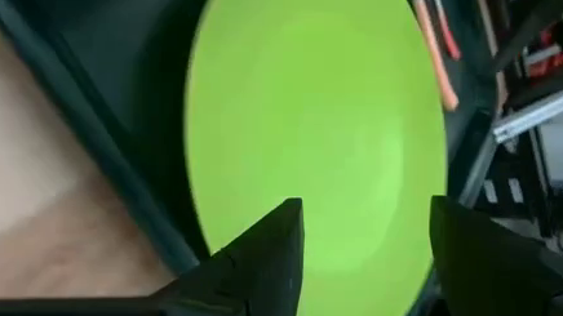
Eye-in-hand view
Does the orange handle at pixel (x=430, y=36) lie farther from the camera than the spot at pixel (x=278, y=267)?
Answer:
Yes
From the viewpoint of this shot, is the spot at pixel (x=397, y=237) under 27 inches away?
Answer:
Yes
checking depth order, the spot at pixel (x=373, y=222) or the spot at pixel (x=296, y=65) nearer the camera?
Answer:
The spot at pixel (x=296, y=65)
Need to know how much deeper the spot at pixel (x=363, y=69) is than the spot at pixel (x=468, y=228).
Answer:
8.4 inches
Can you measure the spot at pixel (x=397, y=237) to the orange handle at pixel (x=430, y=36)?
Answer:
7.2 inches
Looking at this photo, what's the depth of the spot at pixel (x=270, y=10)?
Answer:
8.7 inches
